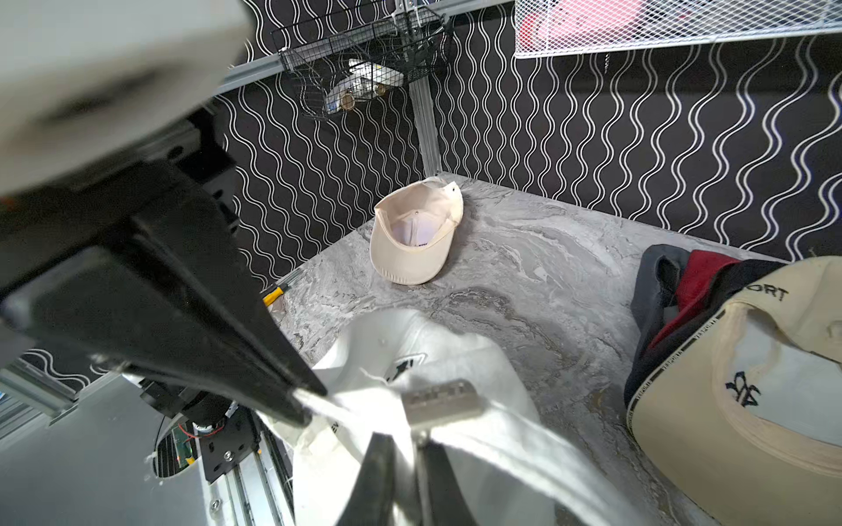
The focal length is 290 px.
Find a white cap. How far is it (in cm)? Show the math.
Pixel: (419, 212)
Edges: (374, 225), (452, 234)
Apparent size = sqrt((452 - 374)^2 + (234 - 225)^2) = 79 px
Real size ≈ 18.2 cm
Depth = focal length * real size / apparent size = 290 * 18.2 / 79 = 66.8 cm
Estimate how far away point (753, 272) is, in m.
0.287
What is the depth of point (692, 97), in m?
0.465
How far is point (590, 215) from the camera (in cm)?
64.4
